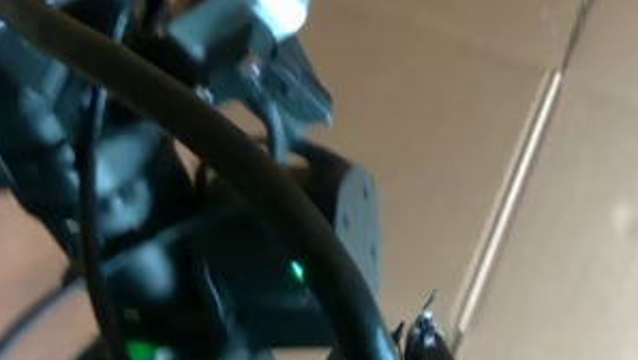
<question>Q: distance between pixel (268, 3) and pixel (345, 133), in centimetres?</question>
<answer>78.9 centimetres.</answer>
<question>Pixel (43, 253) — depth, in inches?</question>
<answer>28.5 inches.</answer>
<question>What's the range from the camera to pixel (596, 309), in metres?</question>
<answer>0.952 metres.</answer>
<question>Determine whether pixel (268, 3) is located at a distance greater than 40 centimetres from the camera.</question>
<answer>Nope.</answer>
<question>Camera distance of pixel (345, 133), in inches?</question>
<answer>39.2 inches.</answer>
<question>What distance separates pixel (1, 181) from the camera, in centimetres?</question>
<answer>21.7 centimetres.</answer>
